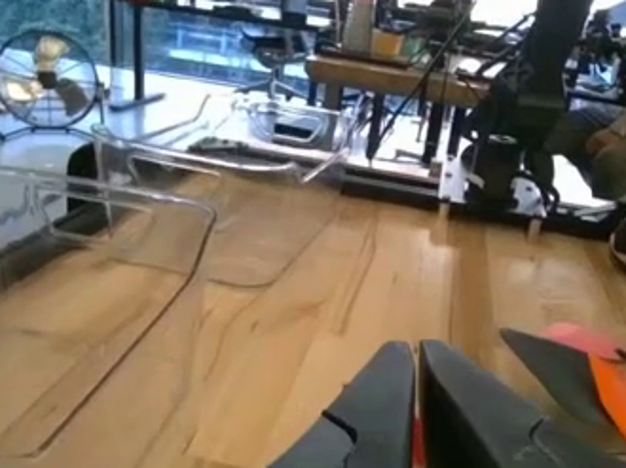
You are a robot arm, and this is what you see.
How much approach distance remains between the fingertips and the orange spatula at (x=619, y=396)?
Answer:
22.4 centimeters.
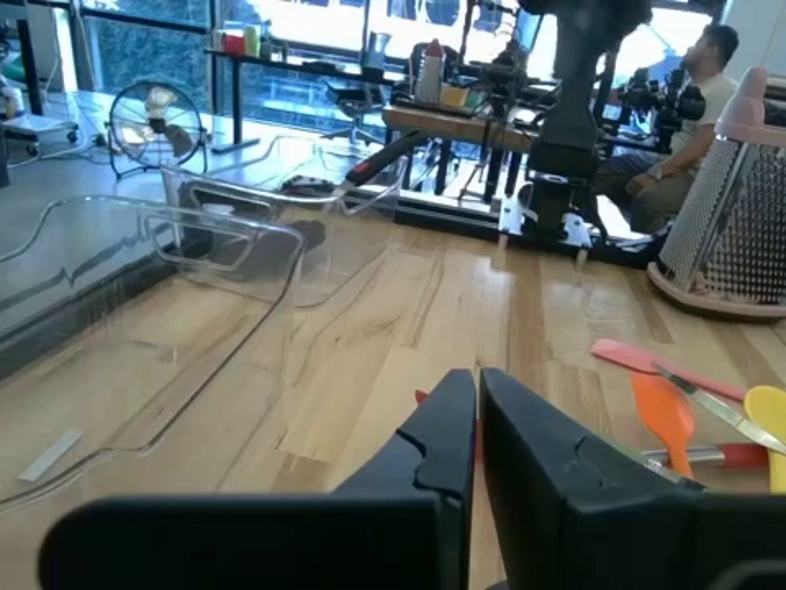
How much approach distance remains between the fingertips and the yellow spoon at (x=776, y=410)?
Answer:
23.4 centimeters.
